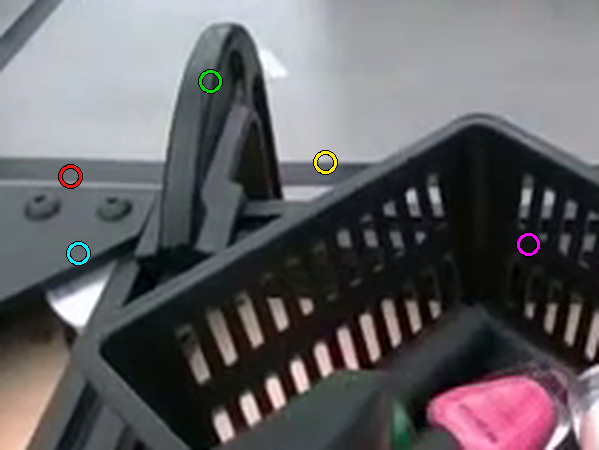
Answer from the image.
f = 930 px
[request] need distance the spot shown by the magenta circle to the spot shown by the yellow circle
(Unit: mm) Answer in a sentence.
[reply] distance from the spot shown by the magenta circle to the spot shown by the yellow circle is roughly 1510 mm
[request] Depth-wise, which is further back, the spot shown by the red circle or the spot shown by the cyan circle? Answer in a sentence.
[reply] Of the spot shown by the red circle and the spot shown by the cyan circle, the more distant from the viewpoint is the spot shown by the red circle.
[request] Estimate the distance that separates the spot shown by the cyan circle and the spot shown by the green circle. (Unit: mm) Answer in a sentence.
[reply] The distance of the spot shown by the cyan circle from the spot shown by the green circle is about 58 mm.
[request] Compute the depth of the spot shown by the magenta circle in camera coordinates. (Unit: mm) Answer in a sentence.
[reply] The distance from the camera to the spot shown by the magenta circle is 225 mm.
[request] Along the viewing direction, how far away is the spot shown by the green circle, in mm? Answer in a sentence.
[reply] The estimated depth of the spot shown by the green circle from the camera is 269 mm.
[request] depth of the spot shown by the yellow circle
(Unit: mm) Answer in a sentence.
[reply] The spot shown by the yellow circle appears at a camera distance of 1730 mm.
